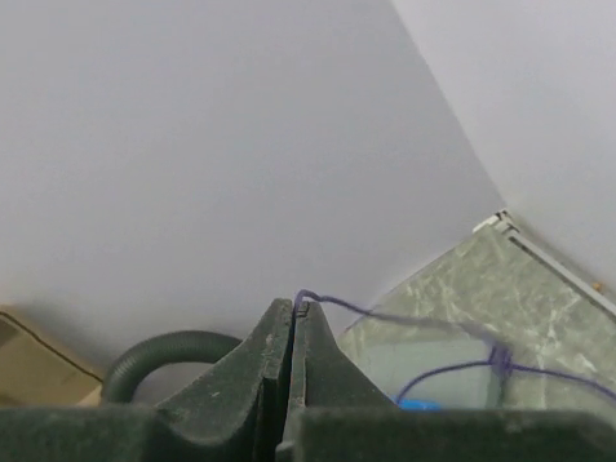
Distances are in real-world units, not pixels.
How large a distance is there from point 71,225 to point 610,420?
676 millimetres

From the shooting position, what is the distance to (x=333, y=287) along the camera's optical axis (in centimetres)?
88.6

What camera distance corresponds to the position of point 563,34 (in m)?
0.42

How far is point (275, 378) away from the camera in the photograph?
8.8 centimetres

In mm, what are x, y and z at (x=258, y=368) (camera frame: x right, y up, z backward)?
(-8, -23, -94)

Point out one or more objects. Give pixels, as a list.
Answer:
- purple wire (501, 360)

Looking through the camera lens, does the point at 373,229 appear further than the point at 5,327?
Yes

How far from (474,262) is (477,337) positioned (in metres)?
0.14

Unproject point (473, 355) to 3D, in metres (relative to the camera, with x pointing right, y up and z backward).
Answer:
(0.206, -0.155, -0.692)

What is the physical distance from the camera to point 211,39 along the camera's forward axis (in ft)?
2.17

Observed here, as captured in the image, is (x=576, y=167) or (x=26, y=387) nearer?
(x=576, y=167)

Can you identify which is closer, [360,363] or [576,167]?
[576,167]

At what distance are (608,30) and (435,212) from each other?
20.02 inches

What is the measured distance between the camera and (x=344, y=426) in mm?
32

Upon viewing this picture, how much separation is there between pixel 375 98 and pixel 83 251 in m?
0.44

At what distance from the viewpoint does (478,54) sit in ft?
1.93

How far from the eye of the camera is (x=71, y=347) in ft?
2.64

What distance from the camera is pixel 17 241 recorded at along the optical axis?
714mm
